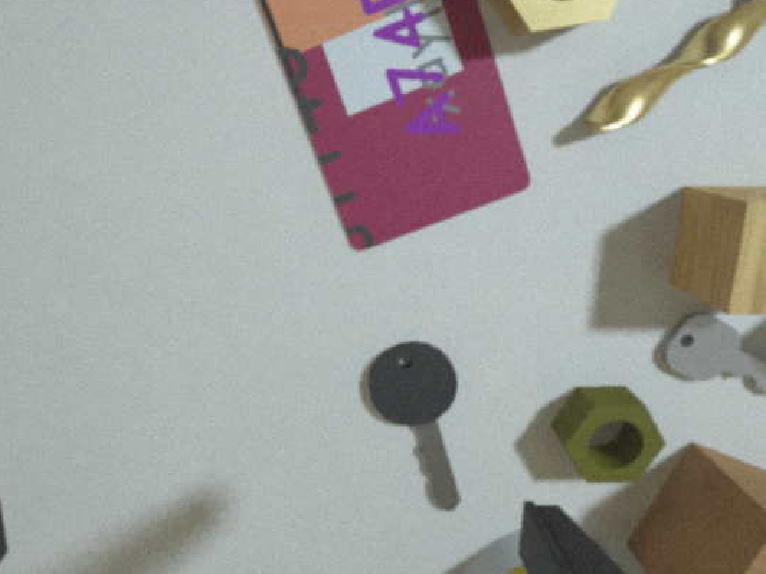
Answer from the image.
Counting only the direction the gripper points, the key at pixel (710, 351) is ahead of the jaw tips by 74 mm.
For the arm to point straight at the nut at pixel (542, 13), its up/down shift in the gripper's own frame is 100 mm up.
Along the tool axis, the nut at pixel (542, 13) sits beyond the tool tip by 61 mm.
The gripper's vertical error to the drill bit, expressed in its own frame, is 90 mm up.
For alignment with the drill bit, the direction of travel is right.
Distance from the fingertips to the key at pixel (419, 404): 87 mm.
The distance from the camera to the drill bit is 170 mm.
The card has a depth from the camera of 180 mm.
